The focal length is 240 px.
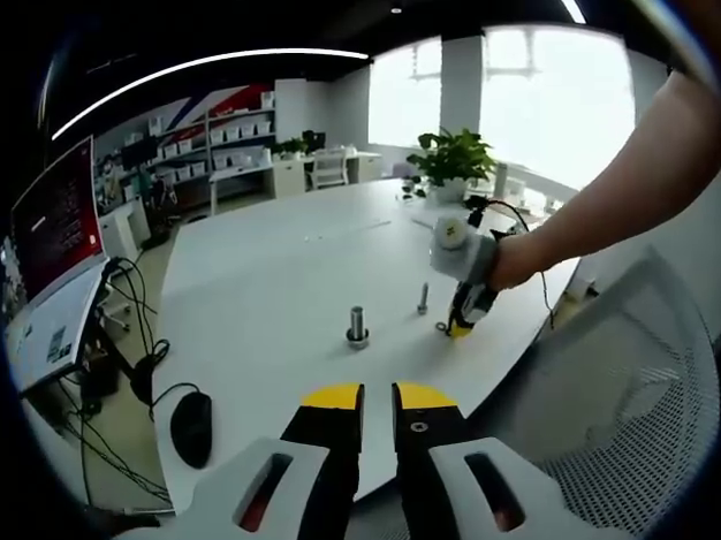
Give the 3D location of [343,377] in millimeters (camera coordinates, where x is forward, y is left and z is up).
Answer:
(322, 25, -151)

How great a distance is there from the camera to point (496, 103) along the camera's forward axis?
218.4 centimetres

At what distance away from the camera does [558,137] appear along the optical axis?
1.707 meters

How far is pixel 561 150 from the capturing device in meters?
1.736

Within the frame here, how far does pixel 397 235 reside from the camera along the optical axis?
0.719m

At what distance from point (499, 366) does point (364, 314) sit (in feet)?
0.820

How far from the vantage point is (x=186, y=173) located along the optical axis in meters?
3.013

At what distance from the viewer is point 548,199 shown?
47.18 inches

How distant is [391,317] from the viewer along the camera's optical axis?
0.427 metres

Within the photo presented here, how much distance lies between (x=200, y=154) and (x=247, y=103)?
1422mm

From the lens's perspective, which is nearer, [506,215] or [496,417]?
[496,417]

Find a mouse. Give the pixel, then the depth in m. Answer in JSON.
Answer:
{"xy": [191, 425], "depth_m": 0.209}

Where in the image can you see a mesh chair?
(637, 398)

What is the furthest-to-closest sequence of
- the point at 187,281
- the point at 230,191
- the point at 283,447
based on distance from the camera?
the point at 230,191, the point at 187,281, the point at 283,447

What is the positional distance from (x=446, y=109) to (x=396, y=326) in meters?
3.680

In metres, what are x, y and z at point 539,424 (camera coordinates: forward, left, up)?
(0.216, -0.244, -0.213)

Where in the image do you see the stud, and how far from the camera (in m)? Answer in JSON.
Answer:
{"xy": [357, 326], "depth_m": 0.355}

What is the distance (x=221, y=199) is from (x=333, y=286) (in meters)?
4.026

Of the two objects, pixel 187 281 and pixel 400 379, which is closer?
pixel 400 379

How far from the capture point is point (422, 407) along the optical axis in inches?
3.29
